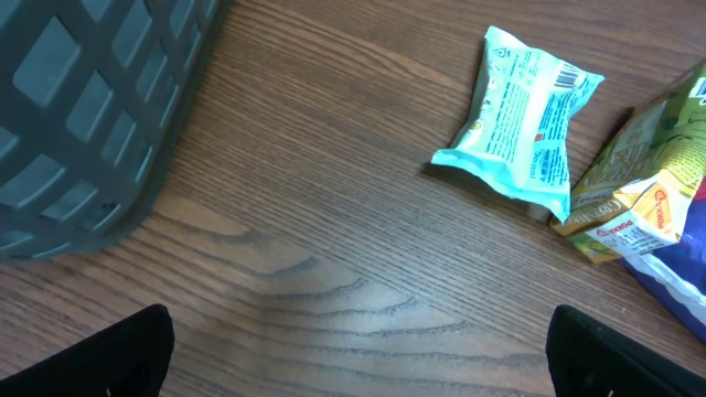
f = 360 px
pixel 449,67 distance from pixel 455,294 (mm)	164
depth to pixel 105,114 (mm)	130
greater camera distance (pixel 552,285, pixel 449,67)	pixel 449,67
camera-to-pixel 318,170 distance (mm)	227
